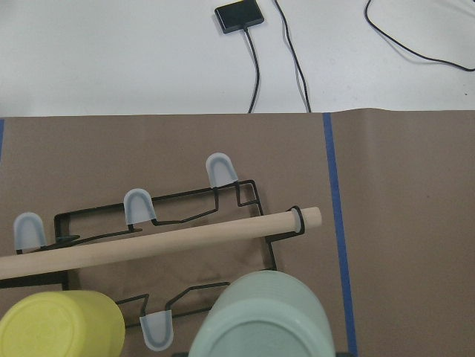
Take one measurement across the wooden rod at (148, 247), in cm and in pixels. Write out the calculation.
Actual size ~ 1.3 cm
Edges: (147, 235), (150, 255)
Apparent size = sqrt((150 - 147)**2 + (255 - 235)**2) = 20 px
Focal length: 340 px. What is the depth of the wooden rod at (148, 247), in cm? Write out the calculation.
Distance = focal length * actual size / apparent size = 340 * 1.3 / 20 = 22.1 cm
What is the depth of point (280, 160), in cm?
42.9
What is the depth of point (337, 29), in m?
0.599
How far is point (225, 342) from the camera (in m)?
0.127
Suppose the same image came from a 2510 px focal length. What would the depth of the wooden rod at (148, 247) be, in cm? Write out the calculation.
Distance = focal length * actual size / apparent size = 2510 * 1.3 / 20 = 163.2 cm
